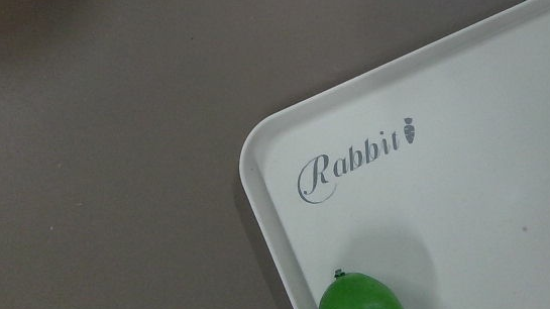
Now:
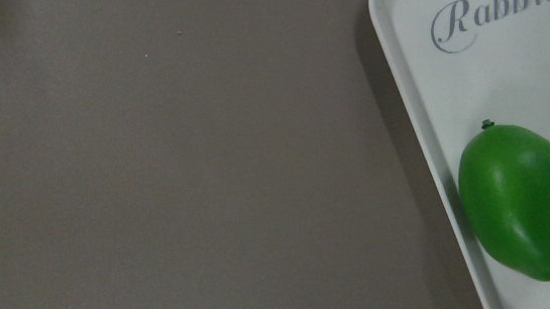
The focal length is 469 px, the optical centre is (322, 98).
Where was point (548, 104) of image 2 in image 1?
[400, 242]
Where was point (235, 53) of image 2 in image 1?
[129, 218]
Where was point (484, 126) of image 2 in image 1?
[336, 276]
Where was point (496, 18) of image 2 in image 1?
[351, 169]
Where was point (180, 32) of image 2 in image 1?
[79, 204]
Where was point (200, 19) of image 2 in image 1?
[97, 191]
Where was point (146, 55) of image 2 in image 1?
[50, 227]
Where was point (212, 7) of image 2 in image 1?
[108, 179]
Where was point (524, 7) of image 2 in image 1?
[375, 157]
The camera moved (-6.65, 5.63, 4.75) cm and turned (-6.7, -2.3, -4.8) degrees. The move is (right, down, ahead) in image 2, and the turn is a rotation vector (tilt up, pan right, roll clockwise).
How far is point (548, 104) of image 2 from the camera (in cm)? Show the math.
In image 1: (400, 242)
Lens distortion: small
Corrected for the turn = (400, 242) rotated by (6.7, 2.3, 4.8) degrees = (407, 191)
Shift in x = 407 − 548 = -141 px
Pixels from centre = 407 − 322 = 85 px
Depth = (focal length × move right − pixels from centre × move ahead) ÷ shift = (469 × (-6.65) − 85 × 4.75) ÷ (-141) = (-3118.85 − 403.75) ÷ (-141) = -3522.6 ÷ (-141) = 25.0 cm
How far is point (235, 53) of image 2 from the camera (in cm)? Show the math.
In image 1: (129, 218)
Lens distortion: small
Corrected for the turn = (129, 218) rotated by (6.7, 2.3, 4.8) degrees = (148, 145)
Shift in y = 145 − 53 = 92 px
Pixels from centre = 145 − 98 = 47 px
Depth = (focal length × move down − pixels from centre × move ahead) ÷ shift = (469 × 5.63 − 47 × 4.75) ÷ 92 = (2640.47 − 223.25) ÷ 92 = 2417.22 ÷ 92 = 26.3 cm
